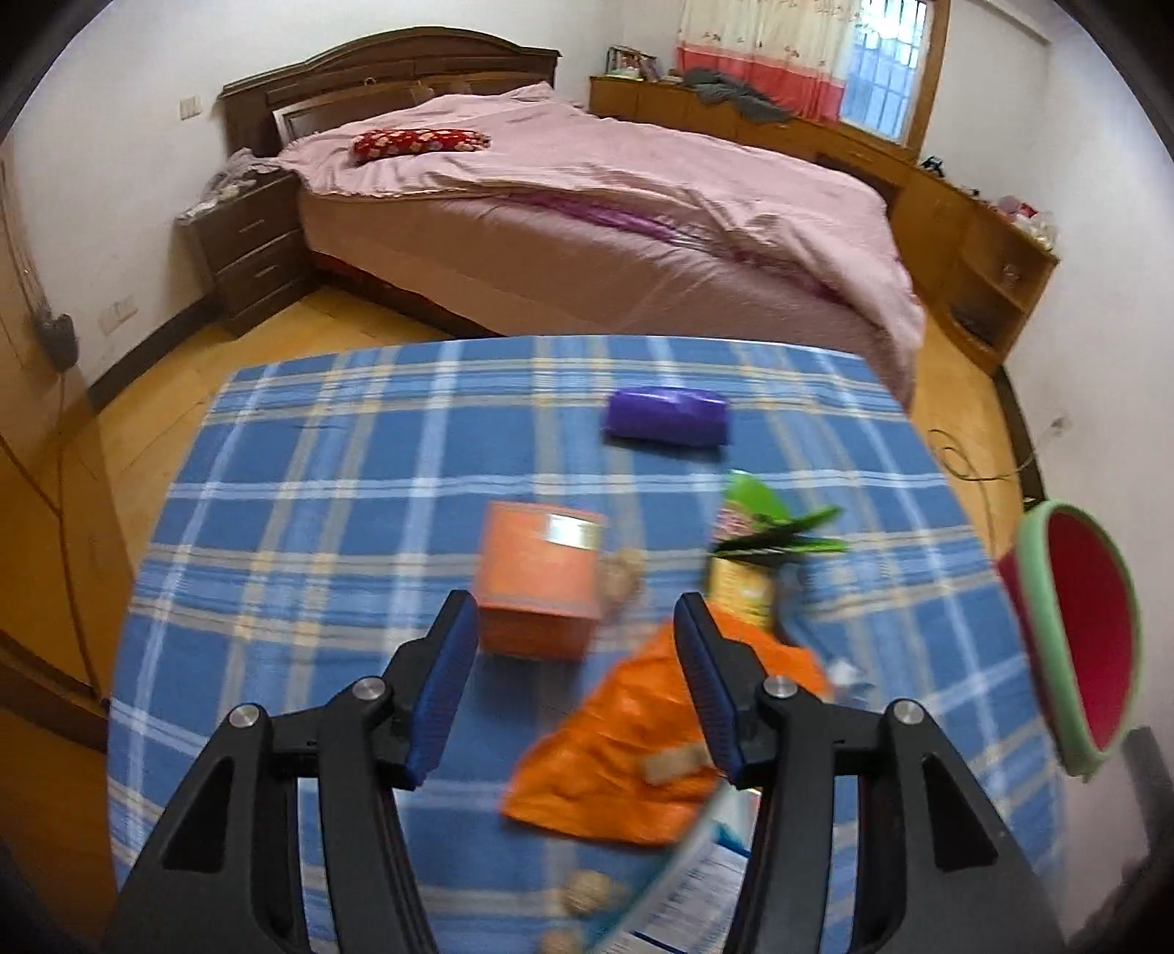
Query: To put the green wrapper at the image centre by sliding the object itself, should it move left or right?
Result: Left.
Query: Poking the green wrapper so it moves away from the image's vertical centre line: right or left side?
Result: Left.
